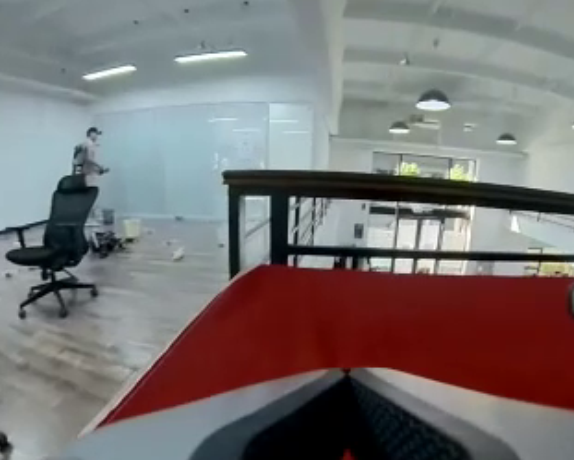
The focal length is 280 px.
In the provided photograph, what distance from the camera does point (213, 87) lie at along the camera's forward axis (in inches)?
208.27

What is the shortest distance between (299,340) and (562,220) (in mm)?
7965

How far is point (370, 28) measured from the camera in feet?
12.994

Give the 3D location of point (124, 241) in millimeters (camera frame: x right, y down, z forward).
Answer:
(-2354, 157, 3892)

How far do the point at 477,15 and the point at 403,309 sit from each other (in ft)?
16.497

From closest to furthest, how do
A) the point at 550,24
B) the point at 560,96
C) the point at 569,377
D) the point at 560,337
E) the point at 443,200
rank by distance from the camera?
the point at 569,377
the point at 560,337
the point at 443,200
the point at 550,24
the point at 560,96

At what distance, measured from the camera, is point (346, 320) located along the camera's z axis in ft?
1.616

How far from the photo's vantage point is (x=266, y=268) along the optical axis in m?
0.730

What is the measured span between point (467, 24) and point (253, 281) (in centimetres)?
504.9

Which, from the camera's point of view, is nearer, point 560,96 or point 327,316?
point 327,316

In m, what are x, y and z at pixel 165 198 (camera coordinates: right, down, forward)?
(-2.569, -0.650, 5.800)

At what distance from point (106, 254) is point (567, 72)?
837.0cm

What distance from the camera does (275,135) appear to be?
17.439 feet

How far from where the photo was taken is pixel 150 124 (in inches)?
223.91

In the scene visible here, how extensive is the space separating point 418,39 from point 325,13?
346.6 centimetres

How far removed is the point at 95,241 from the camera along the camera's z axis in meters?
3.249

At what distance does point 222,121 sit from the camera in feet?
17.844

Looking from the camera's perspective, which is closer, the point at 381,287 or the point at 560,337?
the point at 560,337

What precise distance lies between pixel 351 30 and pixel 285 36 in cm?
117.5

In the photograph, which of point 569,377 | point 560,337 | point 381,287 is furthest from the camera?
point 381,287

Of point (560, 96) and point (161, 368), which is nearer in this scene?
point (161, 368)

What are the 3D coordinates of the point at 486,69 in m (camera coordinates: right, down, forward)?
(3.845, -3.283, 4.231)

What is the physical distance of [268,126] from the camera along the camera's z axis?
208.72 inches
